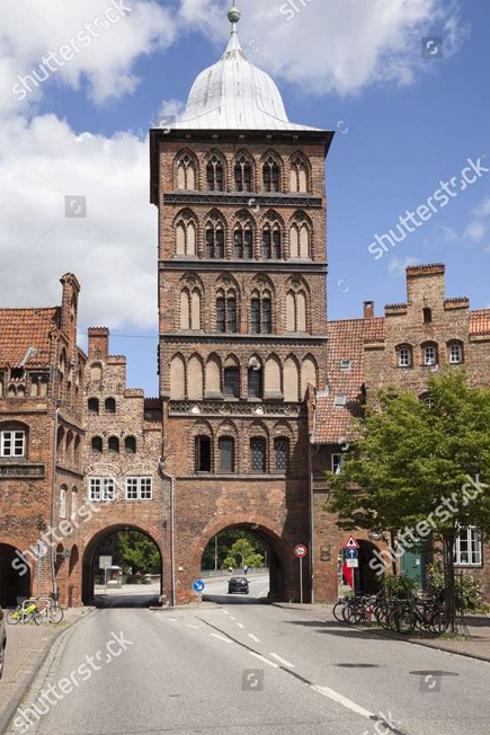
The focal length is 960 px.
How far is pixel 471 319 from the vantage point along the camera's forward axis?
47.8m

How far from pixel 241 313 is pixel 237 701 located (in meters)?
35.3

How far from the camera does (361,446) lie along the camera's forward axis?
102ft

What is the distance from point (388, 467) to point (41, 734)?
17.6 m

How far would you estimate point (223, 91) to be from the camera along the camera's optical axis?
52531 mm

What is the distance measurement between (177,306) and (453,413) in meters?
23.2

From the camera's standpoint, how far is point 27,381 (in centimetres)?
4099

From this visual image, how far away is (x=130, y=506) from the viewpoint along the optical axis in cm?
4563

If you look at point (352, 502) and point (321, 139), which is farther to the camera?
point (321, 139)

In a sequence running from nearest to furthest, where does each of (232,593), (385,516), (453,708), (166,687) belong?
(453,708) → (166,687) → (385,516) → (232,593)

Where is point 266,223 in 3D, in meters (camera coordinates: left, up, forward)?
(-1.09, 7.30, 48.81)

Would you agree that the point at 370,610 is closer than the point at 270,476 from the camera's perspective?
Yes

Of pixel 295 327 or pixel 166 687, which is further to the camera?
pixel 295 327

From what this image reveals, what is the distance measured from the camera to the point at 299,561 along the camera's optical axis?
4469 centimetres

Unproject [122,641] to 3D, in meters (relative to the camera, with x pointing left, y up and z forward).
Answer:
(3.13, -7.00, 24.58)

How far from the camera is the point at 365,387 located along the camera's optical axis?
4427cm

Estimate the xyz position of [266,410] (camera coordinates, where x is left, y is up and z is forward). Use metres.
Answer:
(-1.04, -2.10, 46.66)

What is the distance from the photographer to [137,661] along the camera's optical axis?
1918cm

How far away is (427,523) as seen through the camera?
2522cm

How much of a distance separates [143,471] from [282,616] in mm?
13209

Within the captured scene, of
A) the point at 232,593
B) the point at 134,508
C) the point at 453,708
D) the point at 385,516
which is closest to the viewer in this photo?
the point at 453,708

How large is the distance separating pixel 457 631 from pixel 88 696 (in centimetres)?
1340

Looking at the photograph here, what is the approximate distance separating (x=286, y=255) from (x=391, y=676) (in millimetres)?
34464
